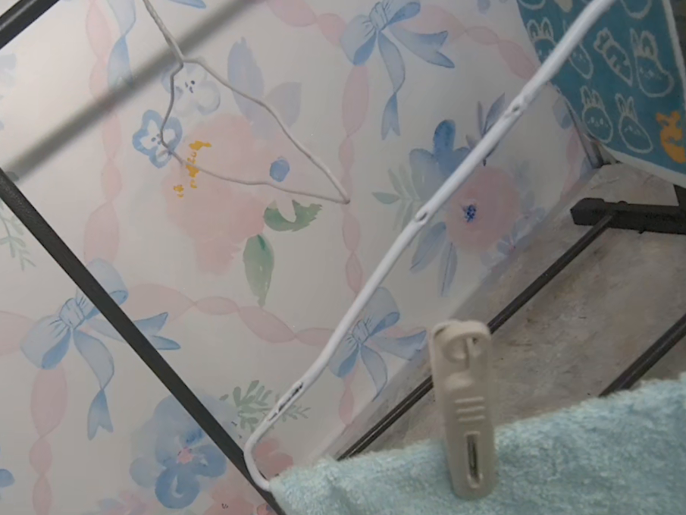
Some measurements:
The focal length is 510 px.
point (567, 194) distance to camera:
93.8cm
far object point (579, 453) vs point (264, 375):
Point (264, 375)
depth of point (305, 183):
71.6cm
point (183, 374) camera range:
62.9cm
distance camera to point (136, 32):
58.7cm
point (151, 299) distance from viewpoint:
60.3cm
